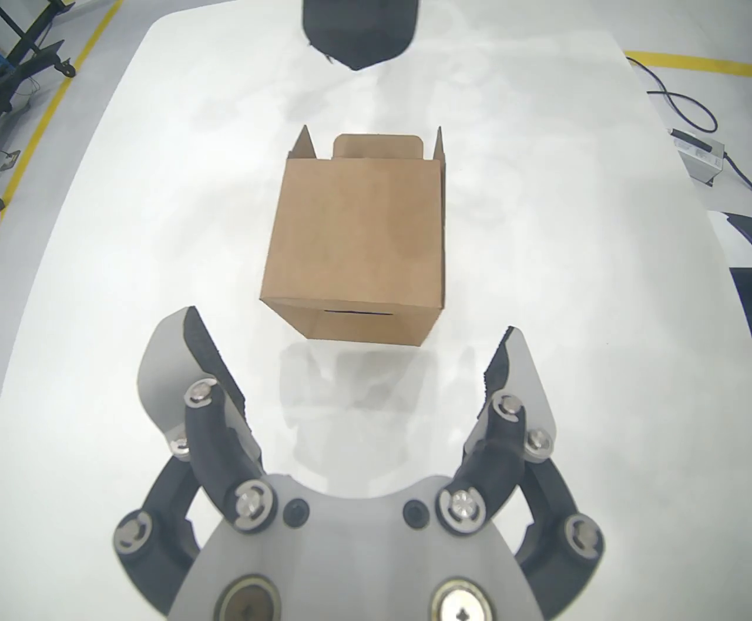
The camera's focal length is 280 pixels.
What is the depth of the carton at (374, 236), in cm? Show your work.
True size ≈ 8.2 cm
Endpoints: (271, 235), (444, 238)
Size in the image = √((444 - 271)² + (238 - 235)²) = 173 px
Distance = focal length · true size / size in the image = 280 · 8.2 / 173 = 13.3 cm
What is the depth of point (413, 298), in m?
0.121
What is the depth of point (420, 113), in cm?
25.9
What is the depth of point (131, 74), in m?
0.319
